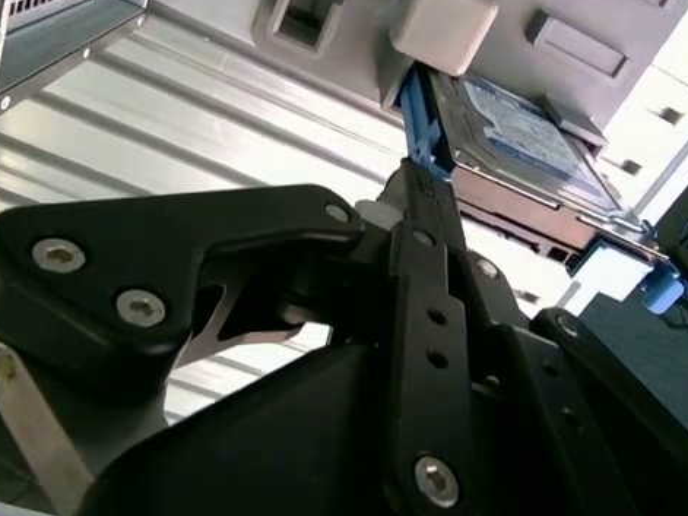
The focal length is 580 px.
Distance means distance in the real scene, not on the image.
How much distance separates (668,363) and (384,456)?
176.5cm

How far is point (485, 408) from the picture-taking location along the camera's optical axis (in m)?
0.090

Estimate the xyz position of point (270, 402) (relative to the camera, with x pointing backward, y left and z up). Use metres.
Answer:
(-0.075, 0.009, -0.018)

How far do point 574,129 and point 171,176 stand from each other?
0.823 feet

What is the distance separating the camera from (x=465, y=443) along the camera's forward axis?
7.1 centimetres

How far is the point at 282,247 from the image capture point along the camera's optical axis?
0.337ft

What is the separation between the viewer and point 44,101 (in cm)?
35.7

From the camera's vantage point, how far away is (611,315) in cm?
147.8

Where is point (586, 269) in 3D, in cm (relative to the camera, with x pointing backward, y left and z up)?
(-22.4, -9.6, -0.5)

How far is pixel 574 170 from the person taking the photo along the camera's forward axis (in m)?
0.258

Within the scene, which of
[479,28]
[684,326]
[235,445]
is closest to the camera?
[235,445]

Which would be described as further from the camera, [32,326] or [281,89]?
[281,89]

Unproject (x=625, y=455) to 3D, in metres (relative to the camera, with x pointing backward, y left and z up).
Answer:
(-0.095, -0.047, -0.033)

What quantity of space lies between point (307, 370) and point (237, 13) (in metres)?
0.292

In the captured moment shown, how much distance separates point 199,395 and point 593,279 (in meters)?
0.359

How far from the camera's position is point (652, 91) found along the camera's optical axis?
33.9 centimetres

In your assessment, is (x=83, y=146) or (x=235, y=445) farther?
(x=83, y=146)

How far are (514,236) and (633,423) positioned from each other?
0.432 ft

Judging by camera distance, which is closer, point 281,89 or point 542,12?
point 542,12

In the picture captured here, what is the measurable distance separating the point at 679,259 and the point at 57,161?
1.231 m

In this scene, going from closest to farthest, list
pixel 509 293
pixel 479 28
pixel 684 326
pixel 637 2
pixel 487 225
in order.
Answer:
pixel 509 293 → pixel 479 28 → pixel 487 225 → pixel 637 2 → pixel 684 326

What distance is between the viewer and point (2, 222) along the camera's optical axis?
0.078 m

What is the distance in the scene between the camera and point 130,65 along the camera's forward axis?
1.125ft
